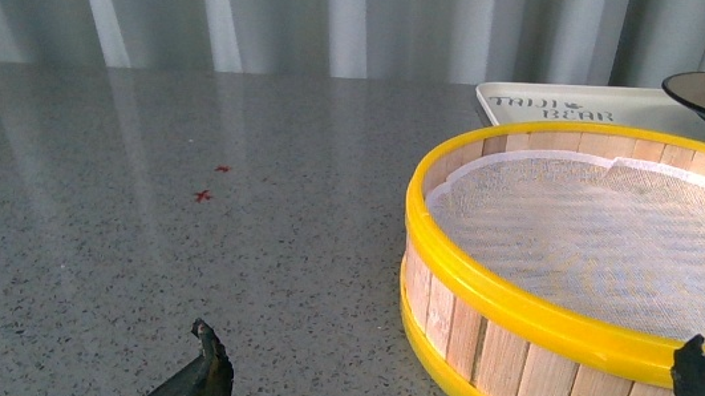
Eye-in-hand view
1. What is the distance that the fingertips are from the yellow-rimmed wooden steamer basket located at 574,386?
10.1 cm.
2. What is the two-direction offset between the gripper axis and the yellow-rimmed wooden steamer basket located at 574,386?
Right: 5.2 cm and down: 6.3 cm.
